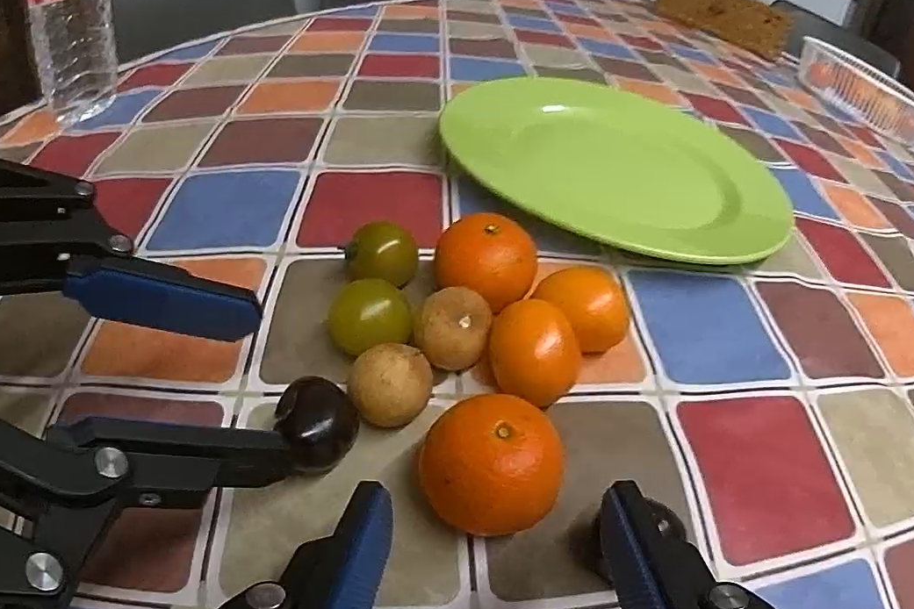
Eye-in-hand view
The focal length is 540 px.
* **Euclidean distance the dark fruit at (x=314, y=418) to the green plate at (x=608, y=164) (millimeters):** 246
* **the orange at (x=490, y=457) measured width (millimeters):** 39
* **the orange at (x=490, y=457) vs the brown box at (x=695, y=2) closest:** orange
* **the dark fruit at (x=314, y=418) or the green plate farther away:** green plate
